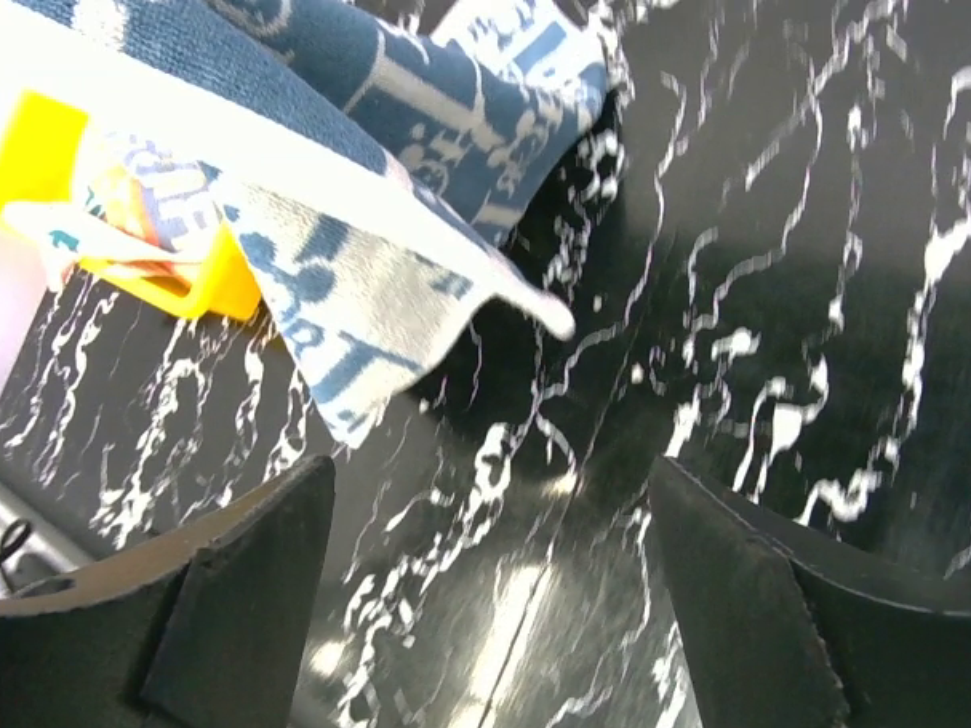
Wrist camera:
- For alignment with the towel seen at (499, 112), what lateral step should the arm take, in centimeters?
- 0.4 cm to the right
- Tell me the along-axis distance from the gripper's tips to the towel. (Unit: centimeters)
- 21.0 cm
